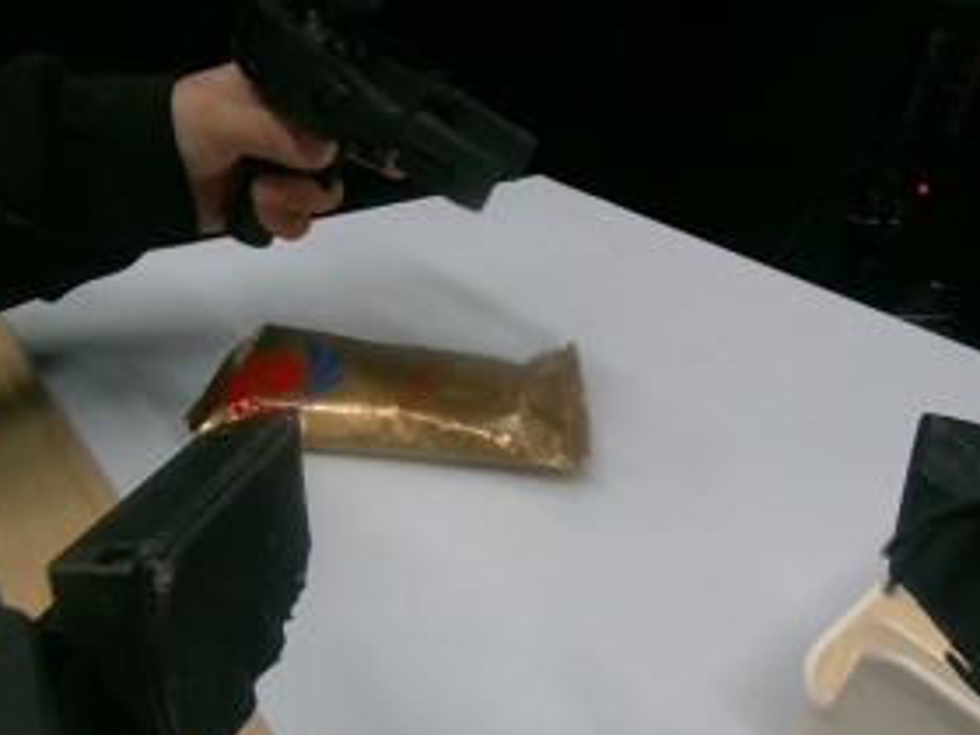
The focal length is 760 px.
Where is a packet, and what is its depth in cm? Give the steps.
Pixel: (397, 404)
Edge pixels: (209, 387), (587, 411)
Span in the image = sqrt((587 - 209)^2 + (411 - 387)^2) = 379 px
Actual span: about 19.2 cm
Depth = focal length * actual span / span in the image = 760 * 19.2 / 379 = 38.5 cm
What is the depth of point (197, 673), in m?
0.067
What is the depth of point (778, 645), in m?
0.293
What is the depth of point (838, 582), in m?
0.323
